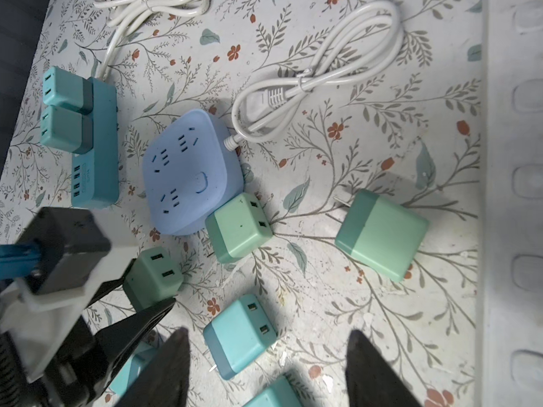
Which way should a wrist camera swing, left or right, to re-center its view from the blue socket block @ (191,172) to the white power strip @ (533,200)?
right
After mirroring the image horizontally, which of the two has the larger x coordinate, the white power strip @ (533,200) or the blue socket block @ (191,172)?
the blue socket block
